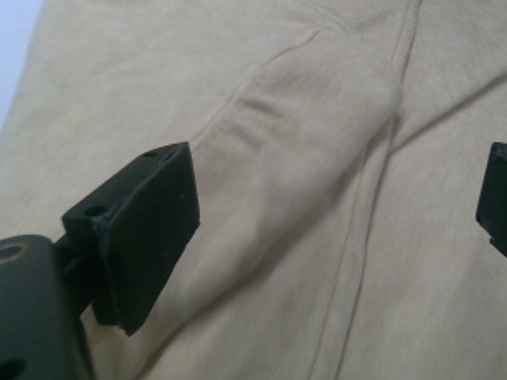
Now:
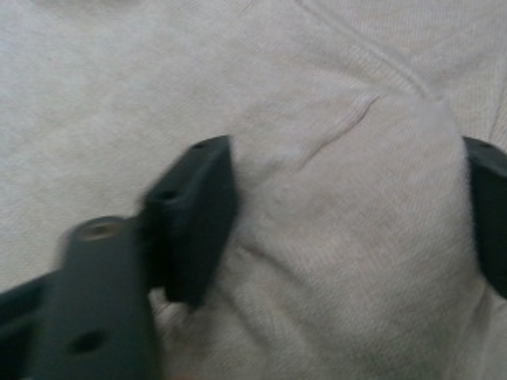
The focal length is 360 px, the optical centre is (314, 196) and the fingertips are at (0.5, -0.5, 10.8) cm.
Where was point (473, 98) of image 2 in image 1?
[382, 37]
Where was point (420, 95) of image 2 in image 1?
[344, 31]
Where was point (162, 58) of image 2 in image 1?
[184, 21]
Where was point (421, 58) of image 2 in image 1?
[349, 14]
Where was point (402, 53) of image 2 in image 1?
[337, 12]
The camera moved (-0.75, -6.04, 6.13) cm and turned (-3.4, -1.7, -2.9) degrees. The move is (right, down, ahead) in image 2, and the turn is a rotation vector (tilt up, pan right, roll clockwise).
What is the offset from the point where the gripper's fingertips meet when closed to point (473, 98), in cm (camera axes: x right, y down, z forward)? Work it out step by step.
Same point in image 1: (382, 37)
Lens distortion: small
Without the rotation = (382, 37) rotated by (3.4, 1.7, 2.9) degrees = (404, 14)
Disparity in y = 14 − 98 = -84 px
Pixels from centre = 14 − 196 = -182 px
Depth = (focal length × move down − pixels from centre × move ahead) ÷ disparity = (360 × (-6.04) − (-182) × 6.13) ÷ (-84) = (-2174.4 − (-1115.66)) ÷ (-84) = -1058.74 ÷ (-84) = 12.6 cm
Right of the camera = (x − centre x) × depth ÷ focal length = (473 − 314) × 12.6 ÷ 360 = 5.6 cm
Down from the camera = (y − centre y) × depth ÷ focal length = (98 − 196) × 12.6 ÷ 360 = -3.4 cm
Offset = (right, down, depth) − fingertips = (5.6, -3.4, 12.6) − (0.5, -0.5, 10.8) = (5.1, -2.9, 1.8) cm
Between the fingers? no
